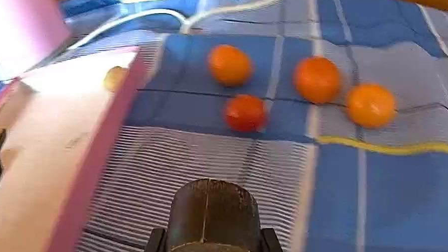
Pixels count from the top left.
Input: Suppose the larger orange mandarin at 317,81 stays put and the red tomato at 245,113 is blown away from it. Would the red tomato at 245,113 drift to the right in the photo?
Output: no
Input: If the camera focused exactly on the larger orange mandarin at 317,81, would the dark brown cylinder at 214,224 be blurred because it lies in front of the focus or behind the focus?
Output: in front of the focus
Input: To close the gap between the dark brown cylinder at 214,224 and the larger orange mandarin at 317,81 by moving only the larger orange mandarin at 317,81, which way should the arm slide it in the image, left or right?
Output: left
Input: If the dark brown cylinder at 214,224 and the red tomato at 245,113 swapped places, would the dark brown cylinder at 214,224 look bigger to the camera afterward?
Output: no
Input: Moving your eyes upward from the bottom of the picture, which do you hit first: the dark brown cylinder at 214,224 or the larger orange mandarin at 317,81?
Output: the dark brown cylinder
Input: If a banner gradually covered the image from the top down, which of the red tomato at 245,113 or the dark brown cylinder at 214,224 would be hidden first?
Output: the red tomato
